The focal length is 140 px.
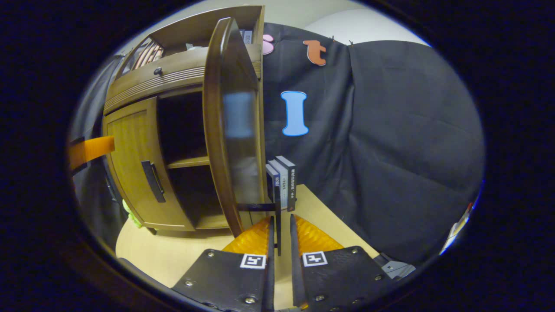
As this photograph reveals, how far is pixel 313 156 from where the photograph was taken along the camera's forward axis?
0.848 m

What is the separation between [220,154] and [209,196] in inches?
24.06

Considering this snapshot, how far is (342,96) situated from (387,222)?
0.985 meters

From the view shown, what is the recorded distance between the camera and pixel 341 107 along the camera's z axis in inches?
31.09

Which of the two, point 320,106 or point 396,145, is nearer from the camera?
point 396,145

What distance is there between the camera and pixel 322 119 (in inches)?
31.22

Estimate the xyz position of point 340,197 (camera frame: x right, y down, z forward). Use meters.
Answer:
(0.513, 0.358, 1.036)

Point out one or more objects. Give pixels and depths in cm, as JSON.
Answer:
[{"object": "books", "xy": [284, 180], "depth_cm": 56.7}, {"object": "inner shelf", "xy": [187, 162], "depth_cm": 31.9}]

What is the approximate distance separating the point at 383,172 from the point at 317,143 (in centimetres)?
46.7

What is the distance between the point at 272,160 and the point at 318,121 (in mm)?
407

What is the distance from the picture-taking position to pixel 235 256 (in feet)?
0.201

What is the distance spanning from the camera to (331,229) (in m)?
0.472

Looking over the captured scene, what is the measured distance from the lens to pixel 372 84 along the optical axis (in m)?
0.601

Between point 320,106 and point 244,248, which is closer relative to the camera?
point 244,248

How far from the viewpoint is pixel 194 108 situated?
1.654 ft

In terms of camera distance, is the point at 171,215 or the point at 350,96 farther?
the point at 350,96

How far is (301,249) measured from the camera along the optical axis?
7.6cm

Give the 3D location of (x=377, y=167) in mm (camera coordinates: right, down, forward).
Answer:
(602, 56, 696)
